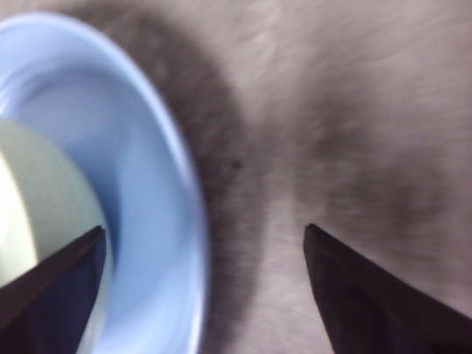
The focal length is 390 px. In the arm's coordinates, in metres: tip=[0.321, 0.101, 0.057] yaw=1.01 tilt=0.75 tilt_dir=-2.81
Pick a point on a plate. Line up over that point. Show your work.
Plate: pixel (41, 70)
Where the gripper would land: (251, 228)
Offset right in the image ≈ -0.103 m
Offset up in the image ≈ 0.069 m
Image right, in the arm's axes = (cos(yaw), sin(yaw)) = (cos(1.01), sin(1.01)) = (0.532, 0.847)
Image up, in the arm's axes = (-sin(yaw), cos(yaw)) = (-0.847, 0.532)
Move = offset right * image right + offset up * image up = -0.103 * (0.532, 0.847) + 0.069 * (-0.847, 0.532) = (-0.113, -0.051) m
Goal = tip + move = (0.321, 0.101) + (-0.113, -0.051) = (0.208, 0.050) m
Length of the move = sqrt((-0.113)^2 + (-0.051)^2) = 0.124 m
Lined up before the move (within 0.02 m)? 0.124 >= 0.02, so no
